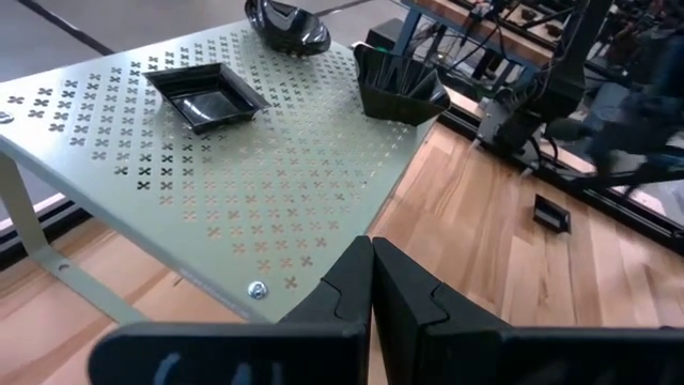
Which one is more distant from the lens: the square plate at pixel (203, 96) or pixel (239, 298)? The square plate at pixel (203, 96).
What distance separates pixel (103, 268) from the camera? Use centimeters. 29.2 cm.
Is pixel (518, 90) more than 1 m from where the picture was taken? No.
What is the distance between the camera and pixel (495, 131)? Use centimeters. 64.4 cm.
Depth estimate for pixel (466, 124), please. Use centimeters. 65.7 cm.
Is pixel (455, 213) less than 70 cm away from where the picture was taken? Yes.
